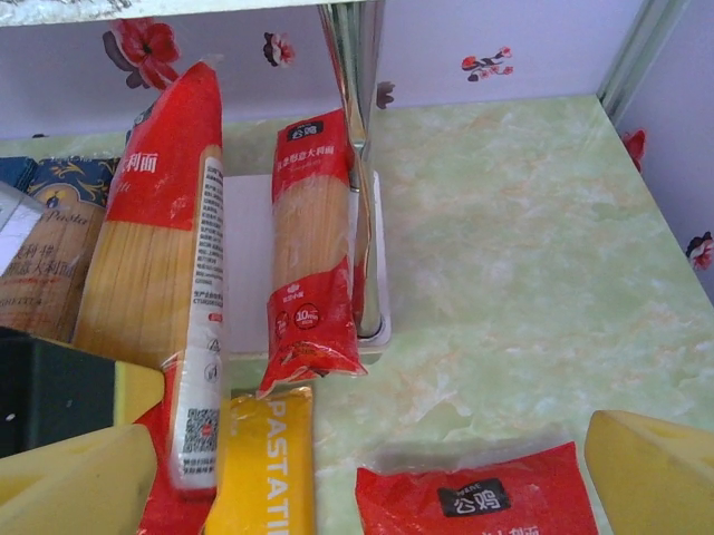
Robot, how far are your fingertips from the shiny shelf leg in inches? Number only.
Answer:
4.9
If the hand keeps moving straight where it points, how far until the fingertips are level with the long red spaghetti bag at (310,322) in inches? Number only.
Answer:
7.7
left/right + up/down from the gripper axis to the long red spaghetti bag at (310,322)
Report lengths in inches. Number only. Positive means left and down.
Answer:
[+1.5, +3.6]
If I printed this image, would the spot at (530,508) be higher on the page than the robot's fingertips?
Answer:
no
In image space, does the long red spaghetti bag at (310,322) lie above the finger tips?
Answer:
yes
